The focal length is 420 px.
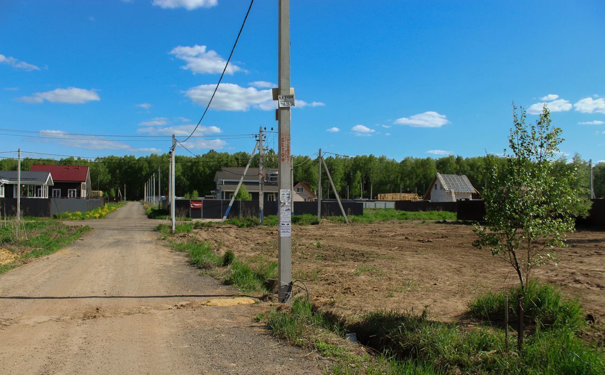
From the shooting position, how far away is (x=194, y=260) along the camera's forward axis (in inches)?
534

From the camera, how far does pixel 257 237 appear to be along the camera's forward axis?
75.2ft

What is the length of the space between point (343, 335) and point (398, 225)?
2673 centimetres

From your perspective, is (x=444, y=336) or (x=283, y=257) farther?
(x=283, y=257)

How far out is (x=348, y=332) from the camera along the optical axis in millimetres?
6160

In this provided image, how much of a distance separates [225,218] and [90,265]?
19.5 meters

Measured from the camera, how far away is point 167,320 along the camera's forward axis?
258 inches

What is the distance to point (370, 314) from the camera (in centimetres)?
650

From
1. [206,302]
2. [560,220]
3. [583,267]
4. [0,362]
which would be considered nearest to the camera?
[0,362]

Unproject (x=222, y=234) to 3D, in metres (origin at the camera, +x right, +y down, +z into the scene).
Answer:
(-4.74, 2.77, 24.77)

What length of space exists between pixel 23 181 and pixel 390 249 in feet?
155

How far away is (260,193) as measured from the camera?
102ft

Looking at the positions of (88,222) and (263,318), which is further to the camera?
(88,222)

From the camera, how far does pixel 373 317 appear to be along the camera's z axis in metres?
6.28

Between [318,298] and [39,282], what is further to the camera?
[39,282]

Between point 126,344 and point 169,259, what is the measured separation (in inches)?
367

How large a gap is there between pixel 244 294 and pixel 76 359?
13.7 feet

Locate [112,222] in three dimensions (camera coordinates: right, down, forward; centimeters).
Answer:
(-1608, 296, 3547)

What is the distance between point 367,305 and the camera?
739cm

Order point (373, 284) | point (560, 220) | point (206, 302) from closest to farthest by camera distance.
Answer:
point (560, 220), point (206, 302), point (373, 284)

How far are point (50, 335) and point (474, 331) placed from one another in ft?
18.3

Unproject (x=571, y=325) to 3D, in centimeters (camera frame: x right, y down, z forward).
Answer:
(348, 179, 541)

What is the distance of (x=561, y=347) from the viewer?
4406mm
